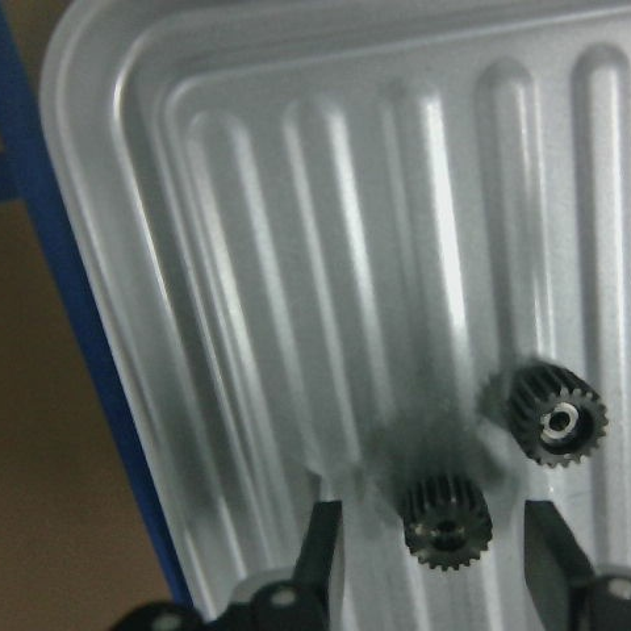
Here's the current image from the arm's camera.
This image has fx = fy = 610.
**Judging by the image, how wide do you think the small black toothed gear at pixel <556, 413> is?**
Close to 0.02 m.

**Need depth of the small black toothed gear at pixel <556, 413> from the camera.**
Depth: 0.14 m.

